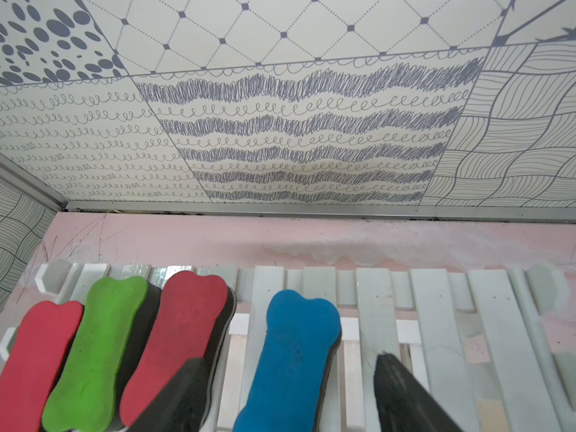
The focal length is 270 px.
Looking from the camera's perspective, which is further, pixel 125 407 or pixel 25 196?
pixel 25 196

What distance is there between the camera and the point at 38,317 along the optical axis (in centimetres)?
15.3

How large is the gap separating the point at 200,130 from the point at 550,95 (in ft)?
1.444

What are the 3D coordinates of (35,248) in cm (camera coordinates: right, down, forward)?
(-57.8, 6.9, 61.3)

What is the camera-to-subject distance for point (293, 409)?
113 mm

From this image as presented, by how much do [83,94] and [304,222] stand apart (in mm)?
382

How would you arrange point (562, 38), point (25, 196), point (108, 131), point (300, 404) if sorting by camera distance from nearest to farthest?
point (300, 404) → point (562, 38) → point (108, 131) → point (25, 196)

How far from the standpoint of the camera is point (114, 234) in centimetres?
55.3

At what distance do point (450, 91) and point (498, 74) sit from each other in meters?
0.045

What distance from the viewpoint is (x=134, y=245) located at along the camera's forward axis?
0.534m

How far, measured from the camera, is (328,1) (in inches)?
9.92

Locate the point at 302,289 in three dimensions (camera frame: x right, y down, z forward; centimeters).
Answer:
(0.9, 4.1, 16.2)

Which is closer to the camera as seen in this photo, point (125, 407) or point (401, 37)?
point (125, 407)

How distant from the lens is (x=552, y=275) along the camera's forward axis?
0.129 meters

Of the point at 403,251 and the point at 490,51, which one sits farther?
the point at 403,251

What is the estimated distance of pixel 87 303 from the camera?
152 mm

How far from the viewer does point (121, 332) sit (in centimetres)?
14.1

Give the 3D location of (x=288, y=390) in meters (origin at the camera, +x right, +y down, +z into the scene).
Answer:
(0.000, 0.071, 0.118)

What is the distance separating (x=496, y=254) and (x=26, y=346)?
55.0cm

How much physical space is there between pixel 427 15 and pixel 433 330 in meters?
0.263

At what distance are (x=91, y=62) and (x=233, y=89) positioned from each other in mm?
177

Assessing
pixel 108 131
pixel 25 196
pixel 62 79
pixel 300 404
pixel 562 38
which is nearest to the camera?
pixel 300 404

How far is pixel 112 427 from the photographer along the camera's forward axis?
4.99 inches
